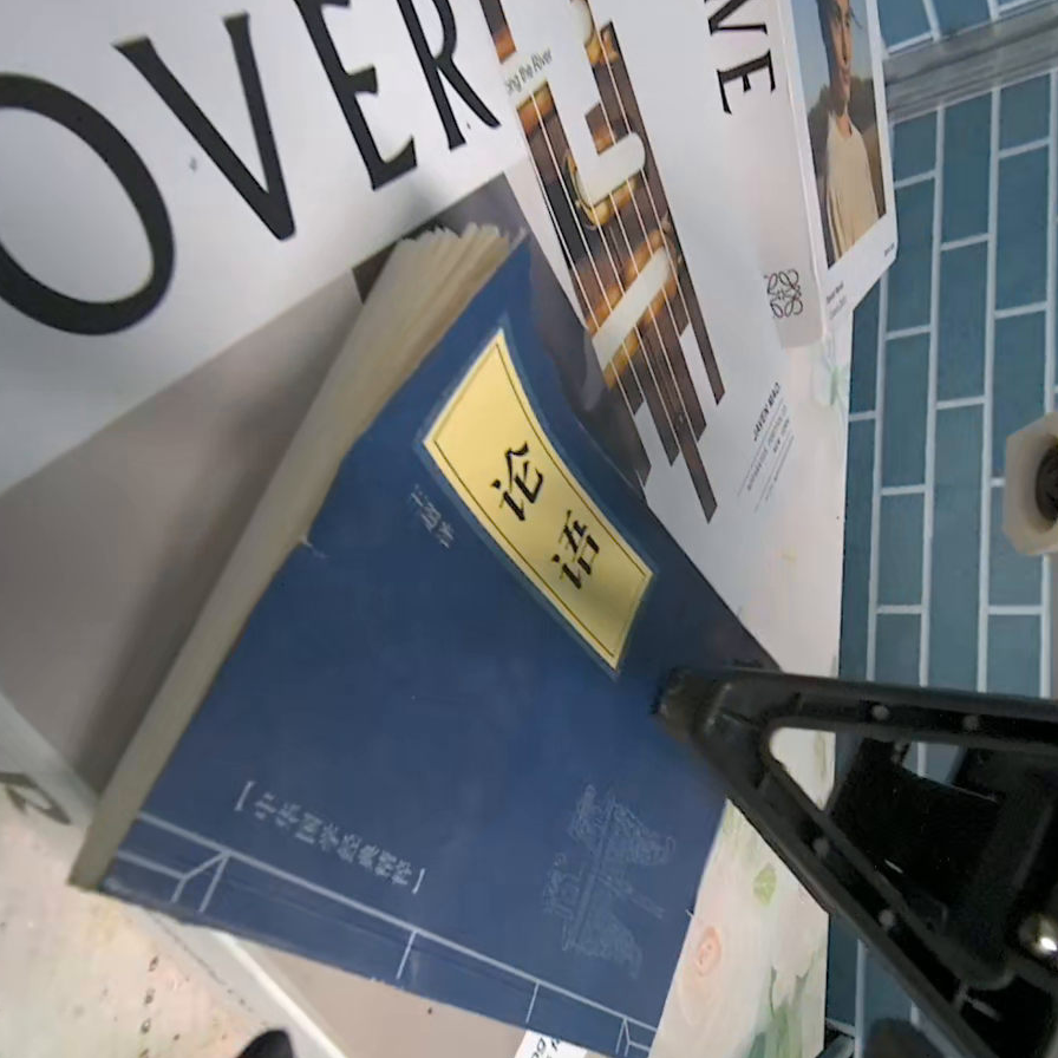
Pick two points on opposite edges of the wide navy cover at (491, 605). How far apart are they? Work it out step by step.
Physical size ≈ 16.1 cm
Endpoints: (372, 977), (580, 329)
Apparent size = sqrt((580 - 372)^2 + (977 - 329)^2) = 681 px
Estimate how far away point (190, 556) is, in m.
0.136
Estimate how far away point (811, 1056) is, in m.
0.540
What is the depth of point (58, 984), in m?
0.156
